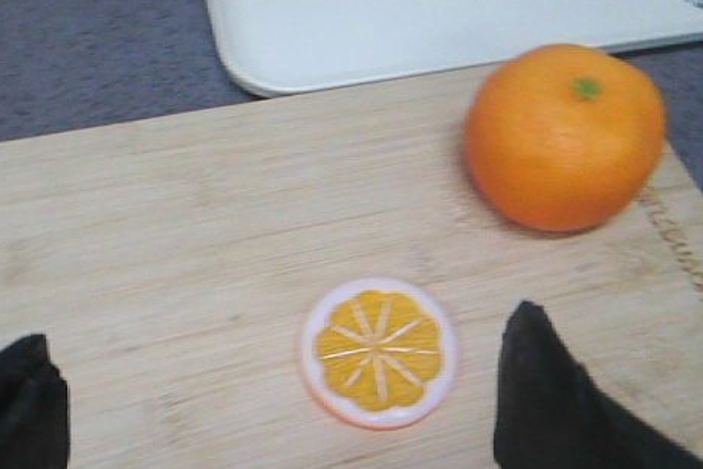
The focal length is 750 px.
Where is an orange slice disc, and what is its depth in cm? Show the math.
Location: (379, 353)
Endpoints: (301, 353), (457, 353)
Span in the image = 457 − 301 = 156 px
True span ≈ 5.6 cm
Distance = focal length × true span ÷ span in the image = 750 × 5.6 ÷ 156 = 26.9 cm
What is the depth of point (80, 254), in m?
0.29
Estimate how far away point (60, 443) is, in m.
0.10
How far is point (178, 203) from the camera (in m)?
0.30
